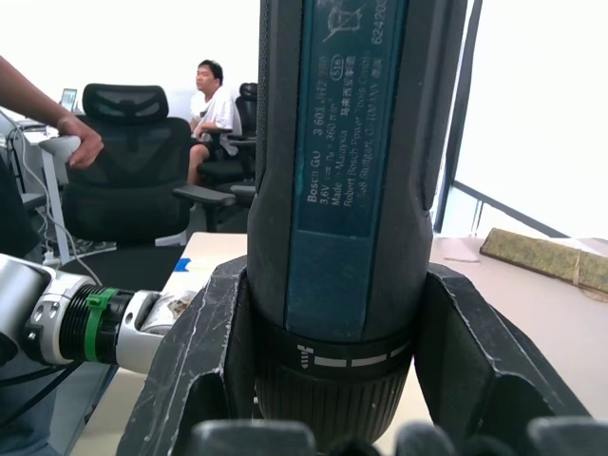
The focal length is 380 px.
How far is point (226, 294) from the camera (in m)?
0.070
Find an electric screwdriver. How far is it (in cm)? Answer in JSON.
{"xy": [357, 73], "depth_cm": 5.9}
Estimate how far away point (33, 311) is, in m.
0.259
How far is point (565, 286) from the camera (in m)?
0.539
